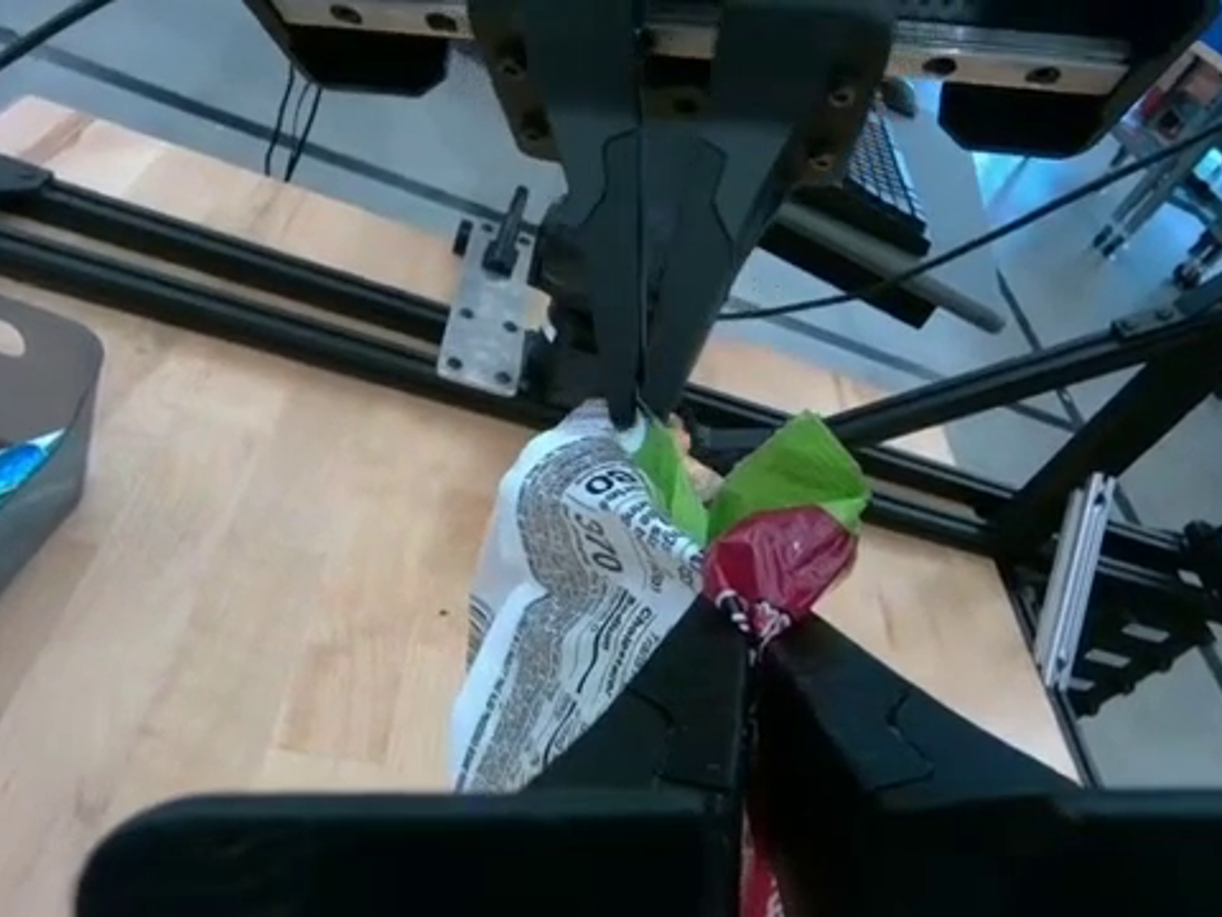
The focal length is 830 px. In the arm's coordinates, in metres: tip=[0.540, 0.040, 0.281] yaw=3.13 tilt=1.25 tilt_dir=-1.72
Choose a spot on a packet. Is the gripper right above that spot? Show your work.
Packet: pixel (586, 587)
Going straight down, the gripper lands at: (732, 611)
Error right in the image ~ -0.014 m
Error up in the image ~ 0.015 m
Image right, in the arm's axes = (cos(yaw), sin(yaw)) = (cos(3.13), sin(3.13)) = (-1.000, 0.012)
Image up, in the arm's axes = (-sin(yaw), cos(yaw)) = (-0.012, -1.000)
Move = error right * image right + error up * image up = -0.014 * (-1.000, 0.012) + 0.015 * (-0.012, -1.000) = (0.014, -0.015) m
Goal = tip + move = (0.540, 0.040) + (0.014, -0.015) = (0.554, 0.025) m
Distance to move = sqrt(0.014**2 + (-0.015)**2) = 0.021 m
Lined up (within 0.02 m)? 0.021 >= 0.02, so no
